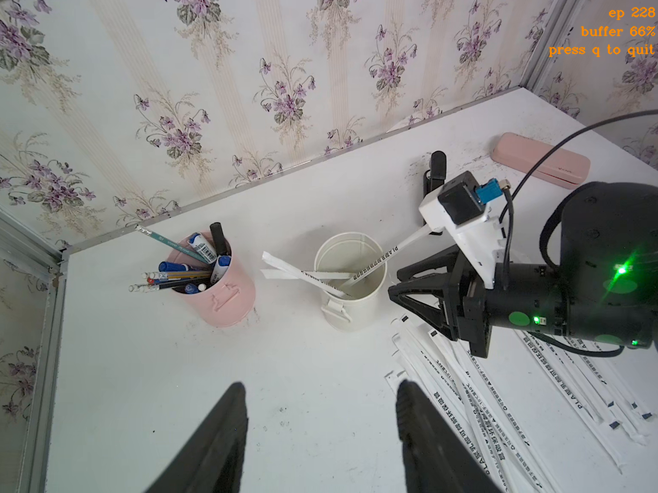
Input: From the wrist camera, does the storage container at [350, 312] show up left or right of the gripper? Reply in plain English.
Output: For alignment with the storage container at [350, 312], the direction of travel is right.
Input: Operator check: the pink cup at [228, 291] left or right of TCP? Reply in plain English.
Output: To center on the pink cup at [228, 291], the arm must translate left.
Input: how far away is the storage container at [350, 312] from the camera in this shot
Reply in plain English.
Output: The depth of the storage container at [350, 312] is 36.8 centimetres.
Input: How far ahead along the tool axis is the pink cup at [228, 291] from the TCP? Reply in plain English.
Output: The approach depth from the fingertips to the pink cup at [228, 291] is about 25.1 centimetres.
